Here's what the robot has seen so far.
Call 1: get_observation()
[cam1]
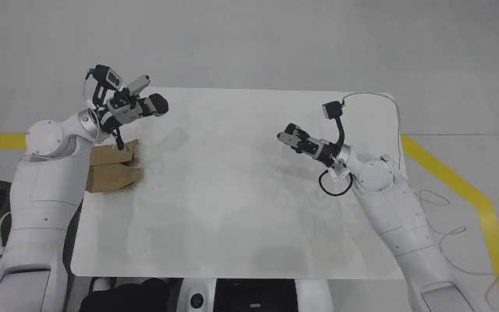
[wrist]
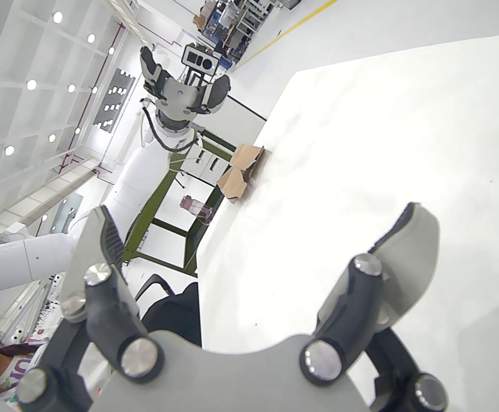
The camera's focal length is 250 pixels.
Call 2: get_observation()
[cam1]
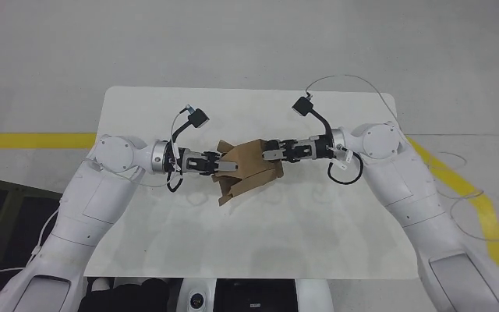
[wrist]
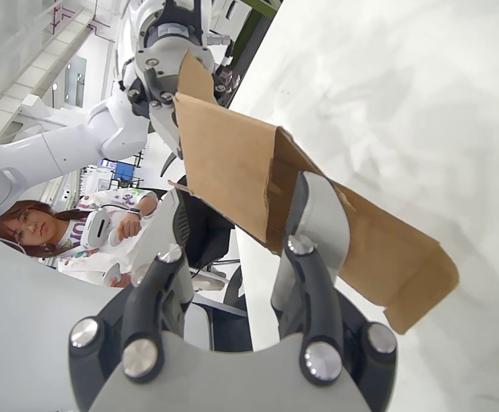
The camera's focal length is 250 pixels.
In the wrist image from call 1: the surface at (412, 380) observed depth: 6.7 centimetres
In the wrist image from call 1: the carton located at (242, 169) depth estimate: 59.3 centimetres
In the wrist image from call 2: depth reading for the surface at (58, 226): 87.9 centimetres
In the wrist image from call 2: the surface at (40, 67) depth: 437.3 centimetres
